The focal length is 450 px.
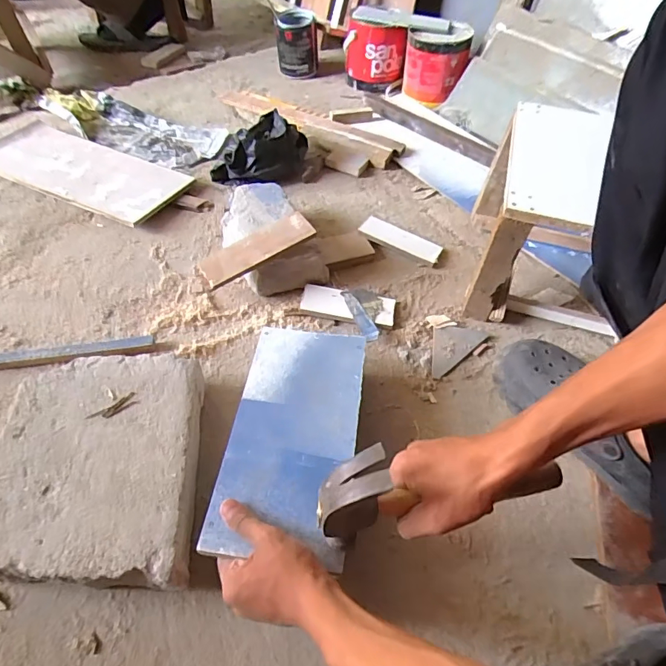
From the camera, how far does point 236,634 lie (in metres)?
0.439

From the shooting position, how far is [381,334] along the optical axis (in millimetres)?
679

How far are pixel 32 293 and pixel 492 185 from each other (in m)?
0.772

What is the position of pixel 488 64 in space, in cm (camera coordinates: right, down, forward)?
(36.0, -62.1, 104.2)

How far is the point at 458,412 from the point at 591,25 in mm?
888

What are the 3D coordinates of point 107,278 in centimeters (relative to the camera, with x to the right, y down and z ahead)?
(-36.0, -8.7, 71.9)

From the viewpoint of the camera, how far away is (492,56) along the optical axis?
1.040m

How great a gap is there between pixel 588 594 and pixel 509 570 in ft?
0.269

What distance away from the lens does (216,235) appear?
2.616 feet

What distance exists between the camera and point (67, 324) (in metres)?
0.652

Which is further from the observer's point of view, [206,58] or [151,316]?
[206,58]

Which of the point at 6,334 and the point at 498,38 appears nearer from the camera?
the point at 6,334

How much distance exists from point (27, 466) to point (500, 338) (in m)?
0.631

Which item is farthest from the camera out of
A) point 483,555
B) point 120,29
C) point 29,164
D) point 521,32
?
point 120,29

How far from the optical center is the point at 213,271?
0.650 meters

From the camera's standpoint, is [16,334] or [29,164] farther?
[29,164]

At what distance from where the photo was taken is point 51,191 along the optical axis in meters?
0.807

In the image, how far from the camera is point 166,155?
0.926 meters

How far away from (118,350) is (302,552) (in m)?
0.384

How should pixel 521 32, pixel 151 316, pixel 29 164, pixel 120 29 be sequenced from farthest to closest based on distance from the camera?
1. pixel 120 29
2. pixel 521 32
3. pixel 29 164
4. pixel 151 316

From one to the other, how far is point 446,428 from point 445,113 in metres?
0.833

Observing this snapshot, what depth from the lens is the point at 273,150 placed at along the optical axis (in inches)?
33.56

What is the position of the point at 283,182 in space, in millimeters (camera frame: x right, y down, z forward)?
(-99, -304, 908)
